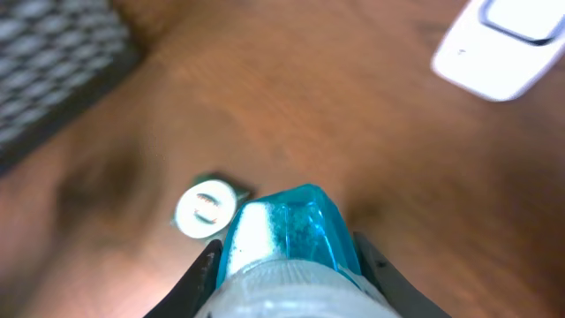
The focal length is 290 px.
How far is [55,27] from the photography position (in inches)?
11.67

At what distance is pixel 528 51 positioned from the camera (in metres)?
0.26

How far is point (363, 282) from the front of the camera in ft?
0.24

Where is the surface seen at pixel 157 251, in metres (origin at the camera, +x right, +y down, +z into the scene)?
(-0.137, 0.105, 0.320)

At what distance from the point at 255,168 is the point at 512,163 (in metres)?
0.27

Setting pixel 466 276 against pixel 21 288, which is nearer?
pixel 466 276

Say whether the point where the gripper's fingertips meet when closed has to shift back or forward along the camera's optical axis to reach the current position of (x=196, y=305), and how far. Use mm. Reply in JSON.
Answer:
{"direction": "back", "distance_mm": 30}

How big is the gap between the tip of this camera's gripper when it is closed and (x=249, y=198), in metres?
0.23

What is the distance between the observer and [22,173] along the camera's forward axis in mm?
385

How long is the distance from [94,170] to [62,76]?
0.12 m

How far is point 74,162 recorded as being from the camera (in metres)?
0.38

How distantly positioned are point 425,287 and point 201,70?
36.8 cm

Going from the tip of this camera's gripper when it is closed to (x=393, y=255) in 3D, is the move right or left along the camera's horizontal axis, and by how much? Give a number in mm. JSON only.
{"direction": "right", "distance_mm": 112}

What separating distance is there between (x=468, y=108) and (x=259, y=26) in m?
0.29

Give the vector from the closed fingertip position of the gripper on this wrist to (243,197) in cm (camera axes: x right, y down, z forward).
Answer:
(-4.1, 0.9, 22.5)

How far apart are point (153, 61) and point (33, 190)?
0.767 feet

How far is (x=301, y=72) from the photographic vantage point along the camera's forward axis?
1.205 ft

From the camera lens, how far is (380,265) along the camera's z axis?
0.07 meters

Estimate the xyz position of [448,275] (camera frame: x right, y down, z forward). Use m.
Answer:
(0.159, 0.111, 0.268)

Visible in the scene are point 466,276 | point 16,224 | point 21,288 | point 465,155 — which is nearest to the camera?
point 466,276

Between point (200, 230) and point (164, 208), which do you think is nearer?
point (200, 230)

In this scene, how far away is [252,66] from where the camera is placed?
0.38m

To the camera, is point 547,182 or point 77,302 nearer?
point 547,182

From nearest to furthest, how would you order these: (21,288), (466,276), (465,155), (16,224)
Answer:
1. (466,276)
2. (465,155)
3. (21,288)
4. (16,224)

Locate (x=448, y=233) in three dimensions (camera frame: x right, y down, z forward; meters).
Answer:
(0.166, 0.074, 0.279)

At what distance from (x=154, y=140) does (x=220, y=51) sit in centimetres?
15.2

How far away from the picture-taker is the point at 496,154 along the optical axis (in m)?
0.30
